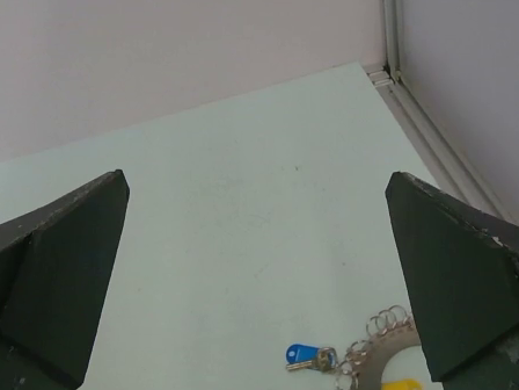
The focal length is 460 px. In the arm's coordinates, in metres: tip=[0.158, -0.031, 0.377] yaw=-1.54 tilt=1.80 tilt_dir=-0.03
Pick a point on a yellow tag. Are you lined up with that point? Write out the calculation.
Yellow tag: pixel (408, 389)
Where the gripper would land if lowered vertically: below the image
Gap right in the image ≈ 0.051 m
Gap up in the image ≈ 0.076 m
Image right, in the arm's axes = (cos(yaw), sin(yaw)) = (cos(-1.54), sin(-1.54)) = (0.031, -1.000)
Image up, in the arm's axes = (-sin(yaw), cos(yaw)) = (1.000, 0.031)
Move = gap right × image right + gap up × image up = 0.051 × (0.031, -1.000) + 0.076 × (1.000, 0.031) = (0.078, -0.049) m
Goal = tip + move = (0.158, -0.031) + (0.078, -0.049) = (0.236, -0.080) m
Length of the move = √(0.078² + (-0.049)²) = 0.092 m
Lined up (within 0.02 m)? 0.092 ≥ 0.02, so no
